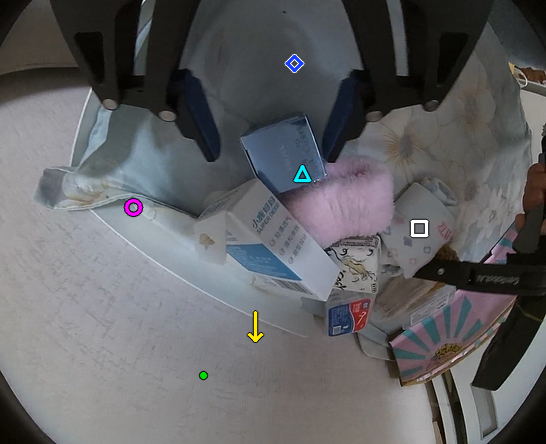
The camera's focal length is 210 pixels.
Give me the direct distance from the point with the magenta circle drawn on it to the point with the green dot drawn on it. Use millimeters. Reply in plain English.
It's about 117 mm.
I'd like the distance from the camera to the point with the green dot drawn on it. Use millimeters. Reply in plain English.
The point with the green dot drawn on it sits about 84 mm away.
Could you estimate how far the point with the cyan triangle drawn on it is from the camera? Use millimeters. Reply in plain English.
The camera is 111 mm from the point with the cyan triangle drawn on it.
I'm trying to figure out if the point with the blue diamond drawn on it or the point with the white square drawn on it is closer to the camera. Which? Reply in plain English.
The point with the blue diamond drawn on it sits closer.
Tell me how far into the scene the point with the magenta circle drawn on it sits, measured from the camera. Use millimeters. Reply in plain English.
Maybe 125 mm.
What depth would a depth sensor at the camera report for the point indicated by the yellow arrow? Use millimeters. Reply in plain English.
The point indicated by the yellow arrow sits about 125 mm away.
